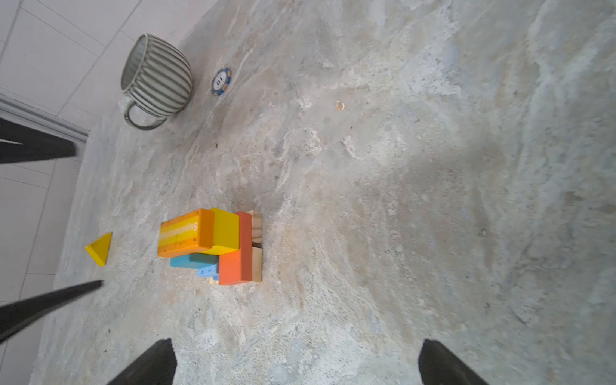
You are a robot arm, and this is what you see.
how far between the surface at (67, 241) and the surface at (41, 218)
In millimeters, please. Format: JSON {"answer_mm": 124}
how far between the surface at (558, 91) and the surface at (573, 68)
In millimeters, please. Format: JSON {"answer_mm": 13}
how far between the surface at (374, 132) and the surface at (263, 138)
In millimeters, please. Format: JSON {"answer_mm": 128}
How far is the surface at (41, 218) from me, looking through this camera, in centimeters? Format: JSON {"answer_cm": 62.3}
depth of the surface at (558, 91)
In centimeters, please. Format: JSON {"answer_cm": 15.7}
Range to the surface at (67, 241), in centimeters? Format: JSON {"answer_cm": 58.5}
